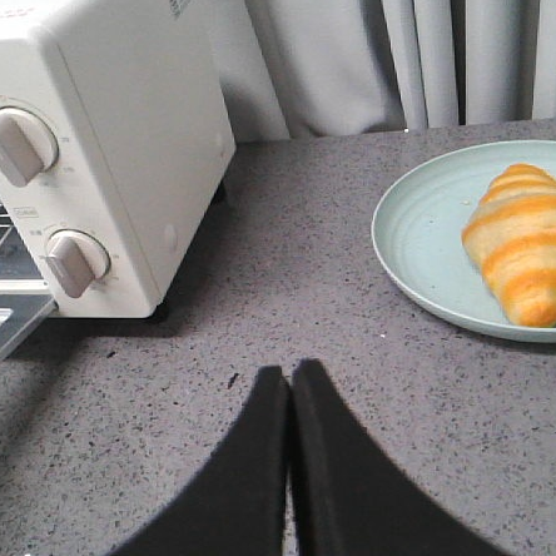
Where in the image do you see the bread, and how far from the camera (in m)?
Answer: x=536, y=242, 0.35 metres
